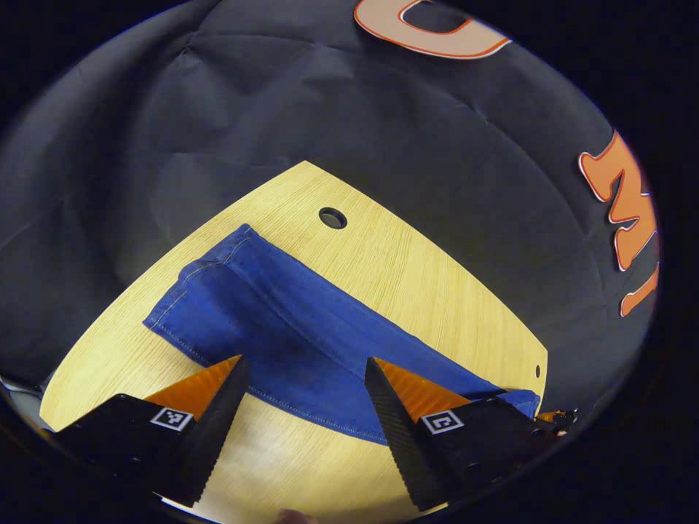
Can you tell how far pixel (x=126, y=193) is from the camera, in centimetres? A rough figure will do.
38
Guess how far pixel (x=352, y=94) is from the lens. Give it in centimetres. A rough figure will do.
35
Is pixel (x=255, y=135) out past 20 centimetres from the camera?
yes
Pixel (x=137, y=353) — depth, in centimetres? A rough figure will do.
15
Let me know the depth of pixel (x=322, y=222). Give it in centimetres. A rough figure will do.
41
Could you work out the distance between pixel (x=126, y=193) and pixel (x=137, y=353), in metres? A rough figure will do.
0.54
